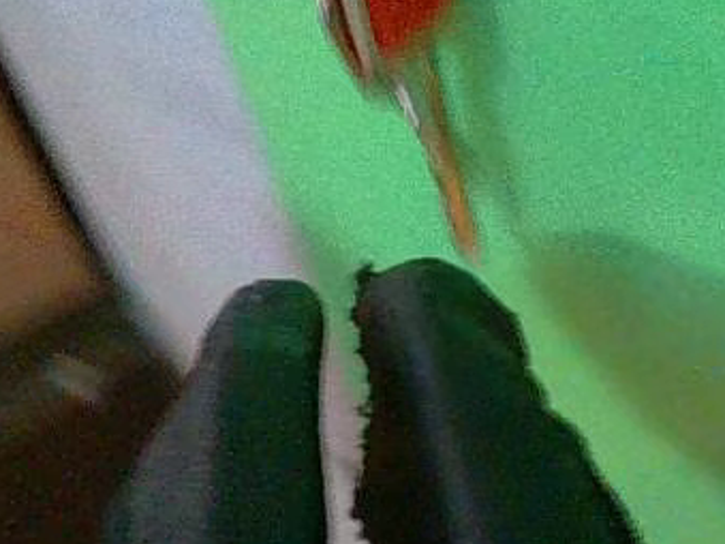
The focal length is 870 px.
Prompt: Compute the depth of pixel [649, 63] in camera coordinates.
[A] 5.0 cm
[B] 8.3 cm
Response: B

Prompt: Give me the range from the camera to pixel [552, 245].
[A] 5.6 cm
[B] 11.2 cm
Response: B

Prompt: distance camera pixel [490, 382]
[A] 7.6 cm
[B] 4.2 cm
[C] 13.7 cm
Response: A

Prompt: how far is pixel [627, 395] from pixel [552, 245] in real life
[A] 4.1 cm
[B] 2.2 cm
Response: B

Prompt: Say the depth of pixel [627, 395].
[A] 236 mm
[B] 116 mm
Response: B

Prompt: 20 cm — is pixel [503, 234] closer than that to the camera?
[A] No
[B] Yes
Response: B

